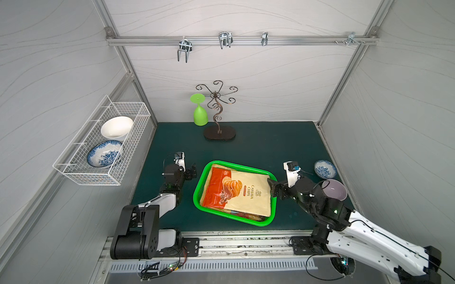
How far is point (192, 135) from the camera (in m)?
1.182
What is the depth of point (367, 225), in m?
0.482
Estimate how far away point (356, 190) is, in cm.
94.1
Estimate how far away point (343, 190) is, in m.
0.865
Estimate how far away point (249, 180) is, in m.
0.835
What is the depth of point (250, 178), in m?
0.842
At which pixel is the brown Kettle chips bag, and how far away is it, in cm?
(251, 216), 78.6 cm
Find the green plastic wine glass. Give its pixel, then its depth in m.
(200, 120), 0.987 m
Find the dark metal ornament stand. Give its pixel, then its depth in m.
(212, 133), 1.171 m
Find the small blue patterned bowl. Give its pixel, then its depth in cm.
(325, 169), 99.3 cm
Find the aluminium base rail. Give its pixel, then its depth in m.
(247, 250), 0.742 m
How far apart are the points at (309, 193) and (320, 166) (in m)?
0.549
